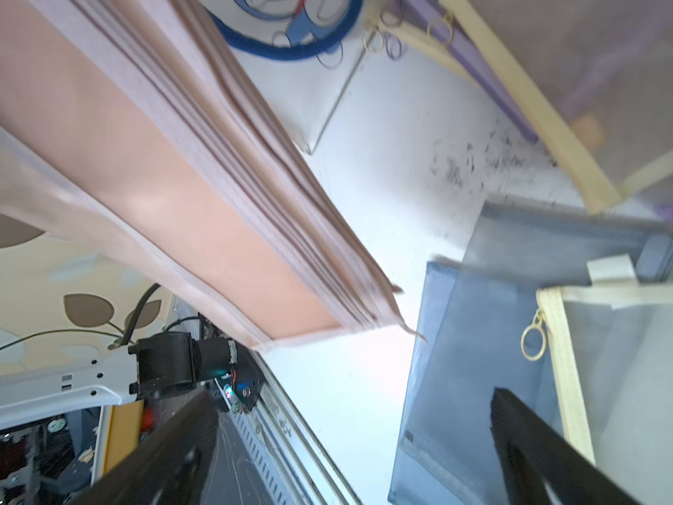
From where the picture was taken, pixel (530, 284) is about 22.2 cm away.
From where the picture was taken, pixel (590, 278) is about 19.7 cm away.
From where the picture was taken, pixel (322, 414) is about 37.5 cm away.
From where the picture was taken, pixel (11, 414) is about 33.9 cm away.
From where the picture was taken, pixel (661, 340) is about 17.2 cm away.
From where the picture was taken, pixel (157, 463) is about 7.2 cm away.
